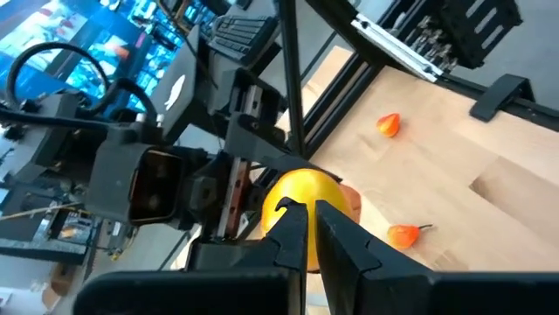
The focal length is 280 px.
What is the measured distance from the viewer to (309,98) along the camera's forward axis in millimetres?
622

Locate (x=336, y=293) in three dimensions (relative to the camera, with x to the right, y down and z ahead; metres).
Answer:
(0.015, 0.037, 0.077)

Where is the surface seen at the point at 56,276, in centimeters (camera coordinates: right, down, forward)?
(-435.1, 225.0, 540.2)

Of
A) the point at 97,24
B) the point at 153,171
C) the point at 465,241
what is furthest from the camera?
the point at 97,24

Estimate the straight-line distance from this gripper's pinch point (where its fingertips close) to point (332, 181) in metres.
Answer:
0.04

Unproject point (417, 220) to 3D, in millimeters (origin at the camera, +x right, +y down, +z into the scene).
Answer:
(169, 74, 349)

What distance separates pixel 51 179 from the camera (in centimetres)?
19.4

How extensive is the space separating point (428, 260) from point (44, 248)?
262.97 inches

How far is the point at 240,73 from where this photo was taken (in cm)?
20.3

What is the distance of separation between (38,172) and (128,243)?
4.75 meters

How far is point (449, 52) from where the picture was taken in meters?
0.54

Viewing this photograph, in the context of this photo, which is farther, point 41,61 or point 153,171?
point 41,61

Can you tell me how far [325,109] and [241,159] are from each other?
0.37 metres

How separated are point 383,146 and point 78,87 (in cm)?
90.0

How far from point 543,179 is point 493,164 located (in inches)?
1.78

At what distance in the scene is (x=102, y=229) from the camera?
4.84 meters

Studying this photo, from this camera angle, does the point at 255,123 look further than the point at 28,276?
No

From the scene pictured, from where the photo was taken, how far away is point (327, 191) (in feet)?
0.45

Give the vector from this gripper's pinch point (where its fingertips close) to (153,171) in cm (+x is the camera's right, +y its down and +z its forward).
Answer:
(-8.9, -1.2, 6.3)

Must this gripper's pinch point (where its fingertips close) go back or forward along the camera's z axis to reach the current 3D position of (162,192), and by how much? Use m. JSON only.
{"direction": "forward", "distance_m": 0.072}

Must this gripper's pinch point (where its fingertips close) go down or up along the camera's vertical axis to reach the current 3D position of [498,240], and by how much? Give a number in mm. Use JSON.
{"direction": "down", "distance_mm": 61}

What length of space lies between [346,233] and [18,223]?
517.4cm

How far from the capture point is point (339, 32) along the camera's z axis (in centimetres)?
44.9

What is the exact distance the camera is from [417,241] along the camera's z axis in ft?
1.11

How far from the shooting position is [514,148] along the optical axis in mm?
302

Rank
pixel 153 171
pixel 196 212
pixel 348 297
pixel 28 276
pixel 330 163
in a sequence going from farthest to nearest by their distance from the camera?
pixel 28 276 > pixel 330 163 > pixel 196 212 > pixel 153 171 > pixel 348 297

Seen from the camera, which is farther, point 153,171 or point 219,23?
point 219,23
